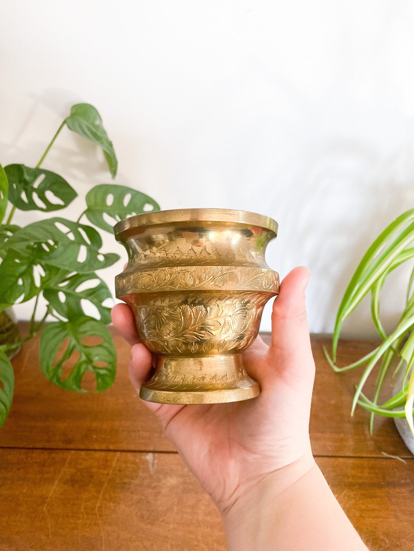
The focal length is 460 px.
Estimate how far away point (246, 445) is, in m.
0.32
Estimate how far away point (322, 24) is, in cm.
38.6
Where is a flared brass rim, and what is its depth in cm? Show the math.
Position in the image: (196, 217)
Opposite edges: (113, 226), (275, 220)
Apparent size = √((275 - 113)² + (226 - 220)²) = 162 px
True size ≈ 9.0 cm
Distance from the camera = focal length × true size / apparent size = 460 × 9.0 / 162 = 25.6 cm
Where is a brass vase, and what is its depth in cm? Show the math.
Position in the image: (197, 298)
Opposite edges: (195, 209), (200, 402)
Apparent size = √((200 - 195)² + (402 - 209)²) = 193 px
True size ≈ 11.3 cm
Distance from the camera = focal length × true size / apparent size = 460 × 11.3 / 193 = 26.9 cm
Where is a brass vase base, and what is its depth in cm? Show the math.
Position in the image: (199, 381)
Opposite edges: (141, 386), (255, 381)
Apparent size = √((255 - 141)² + (386 - 381)²) = 114 px
True size ≈ 6.9 cm
Distance from the camera = focal length × true size / apparent size = 460 × 6.9 / 114 = 27.8 cm
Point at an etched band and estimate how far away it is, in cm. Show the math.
Position in the image: (197, 279)
Opposite edges: (116, 281), (278, 277)
Apparent size = √((278 - 116)² + (281 - 277)²) = 162 px
True size ≈ 9.0 cm
Distance from the camera = focal length × true size / apparent size = 460 × 9.0 / 162 = 25.6 cm
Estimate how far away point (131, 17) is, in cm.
38.3
